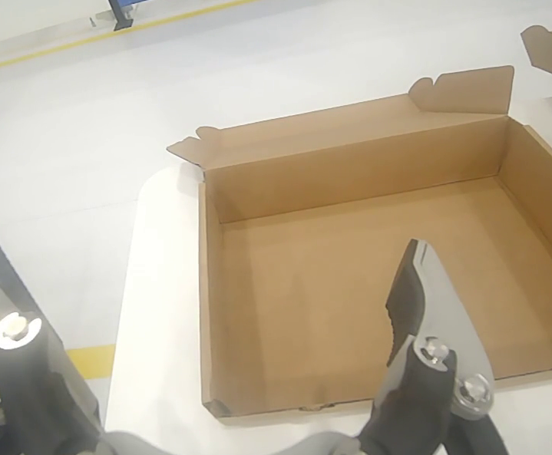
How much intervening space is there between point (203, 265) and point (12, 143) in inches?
93.25

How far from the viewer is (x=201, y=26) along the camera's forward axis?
2.632m

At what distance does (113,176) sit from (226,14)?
171.5 cm

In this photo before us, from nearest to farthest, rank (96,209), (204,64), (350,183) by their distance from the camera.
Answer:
(350,183), (96,209), (204,64)

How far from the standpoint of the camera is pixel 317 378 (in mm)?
302

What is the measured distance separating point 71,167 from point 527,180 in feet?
6.438

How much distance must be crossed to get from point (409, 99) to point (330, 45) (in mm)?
1795

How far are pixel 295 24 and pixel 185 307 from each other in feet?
8.250

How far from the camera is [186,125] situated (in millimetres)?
1893

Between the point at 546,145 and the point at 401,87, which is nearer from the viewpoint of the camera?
the point at 546,145

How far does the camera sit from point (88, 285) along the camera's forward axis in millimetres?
1350

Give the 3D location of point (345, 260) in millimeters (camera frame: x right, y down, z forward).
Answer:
(67, 32, 371)

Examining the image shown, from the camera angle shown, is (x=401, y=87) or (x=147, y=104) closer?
(x=401, y=87)

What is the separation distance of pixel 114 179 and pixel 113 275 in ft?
1.831

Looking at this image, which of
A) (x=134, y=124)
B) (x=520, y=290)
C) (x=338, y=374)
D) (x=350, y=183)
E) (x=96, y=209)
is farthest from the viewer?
(x=134, y=124)

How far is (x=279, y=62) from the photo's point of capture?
7.034 feet

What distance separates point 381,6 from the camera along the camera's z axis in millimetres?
2400

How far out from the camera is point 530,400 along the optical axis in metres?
0.282

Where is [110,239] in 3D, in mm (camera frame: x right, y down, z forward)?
(-692, 49, 1477)

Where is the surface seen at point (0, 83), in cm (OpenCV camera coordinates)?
(-215.4, -114.0, 258.8)

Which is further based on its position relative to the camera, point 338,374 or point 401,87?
point 401,87

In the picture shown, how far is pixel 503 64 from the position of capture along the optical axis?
184.4cm

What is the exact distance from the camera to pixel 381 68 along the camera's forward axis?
195.8cm
